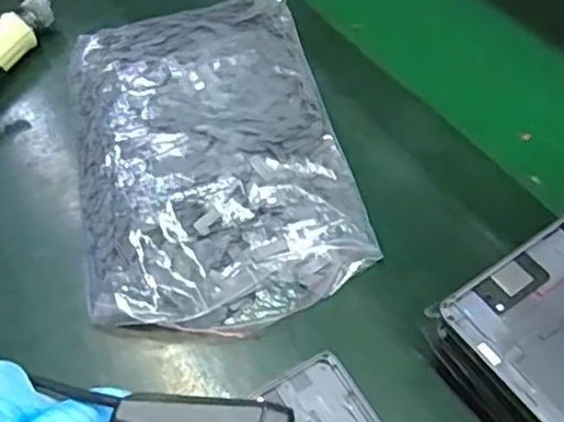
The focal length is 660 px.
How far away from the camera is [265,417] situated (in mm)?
259

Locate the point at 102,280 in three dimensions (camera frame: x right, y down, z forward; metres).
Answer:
(-0.113, 0.044, 0.408)

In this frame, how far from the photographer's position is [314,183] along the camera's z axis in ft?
1.45

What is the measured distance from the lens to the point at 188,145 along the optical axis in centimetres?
44.9

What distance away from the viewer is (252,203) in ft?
1.42

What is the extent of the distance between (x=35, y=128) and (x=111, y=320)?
0.20 m

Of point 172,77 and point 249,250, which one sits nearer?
point 249,250

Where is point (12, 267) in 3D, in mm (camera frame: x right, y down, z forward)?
(-180, 38, 430)

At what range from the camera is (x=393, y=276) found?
1.390 feet

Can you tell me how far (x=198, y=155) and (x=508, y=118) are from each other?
25.1 cm

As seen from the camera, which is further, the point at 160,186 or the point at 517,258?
the point at 160,186

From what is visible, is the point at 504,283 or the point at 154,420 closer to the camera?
the point at 154,420

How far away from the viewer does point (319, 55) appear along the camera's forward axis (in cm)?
53.1

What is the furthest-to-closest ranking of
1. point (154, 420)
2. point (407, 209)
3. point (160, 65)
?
point (160, 65) → point (407, 209) → point (154, 420)

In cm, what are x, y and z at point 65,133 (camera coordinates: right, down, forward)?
(-16.6, -5.9, 49.4)

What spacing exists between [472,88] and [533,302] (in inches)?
9.70

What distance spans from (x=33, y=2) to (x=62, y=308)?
0.28 metres

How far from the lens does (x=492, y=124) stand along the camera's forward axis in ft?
1.74

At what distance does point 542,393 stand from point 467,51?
0.33 m

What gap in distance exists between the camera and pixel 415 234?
0.44m

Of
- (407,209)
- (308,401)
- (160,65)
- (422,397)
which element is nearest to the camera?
(308,401)

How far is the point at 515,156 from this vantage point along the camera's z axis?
0.51 metres

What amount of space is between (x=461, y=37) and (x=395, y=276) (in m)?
0.25
